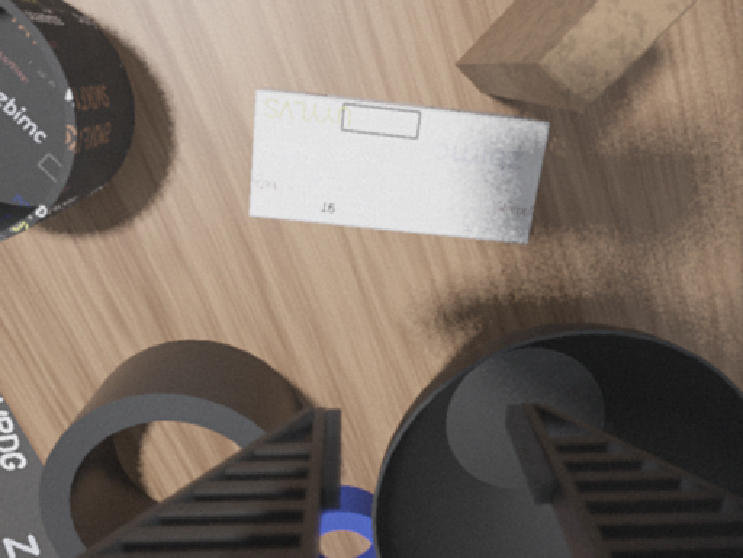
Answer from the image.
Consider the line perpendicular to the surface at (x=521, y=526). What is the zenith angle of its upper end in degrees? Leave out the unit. 55
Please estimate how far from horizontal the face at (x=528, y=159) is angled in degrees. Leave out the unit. 0
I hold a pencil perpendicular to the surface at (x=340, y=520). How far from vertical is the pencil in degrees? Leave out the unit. 0
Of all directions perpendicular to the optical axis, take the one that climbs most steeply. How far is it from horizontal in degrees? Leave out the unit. 18
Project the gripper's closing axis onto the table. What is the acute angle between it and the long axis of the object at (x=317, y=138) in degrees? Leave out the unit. 7
